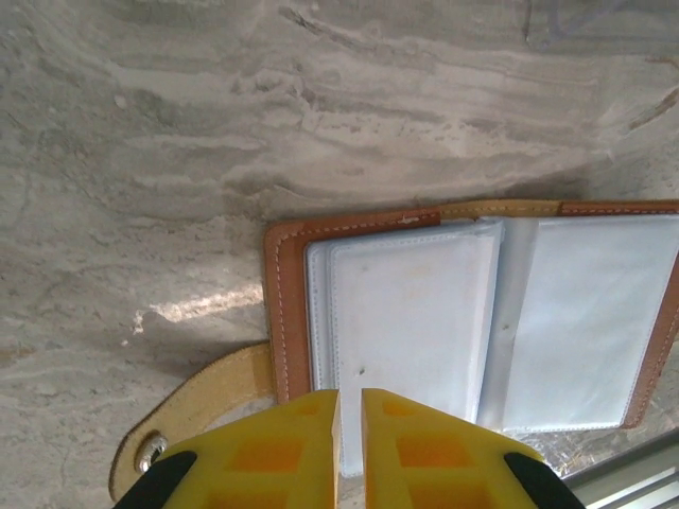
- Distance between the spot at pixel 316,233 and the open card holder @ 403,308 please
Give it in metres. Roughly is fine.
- About 0.04 m, straight-line.
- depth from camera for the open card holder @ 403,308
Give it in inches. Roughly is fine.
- Roughly 5 in.
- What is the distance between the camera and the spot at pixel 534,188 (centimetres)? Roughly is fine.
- Depth: 15 cm.
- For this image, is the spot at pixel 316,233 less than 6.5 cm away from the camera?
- no
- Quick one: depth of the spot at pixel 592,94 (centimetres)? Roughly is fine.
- The camera is 14 cm from the spot at pixel 592,94.
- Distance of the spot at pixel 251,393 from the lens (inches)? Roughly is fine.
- Depth: 6 in.
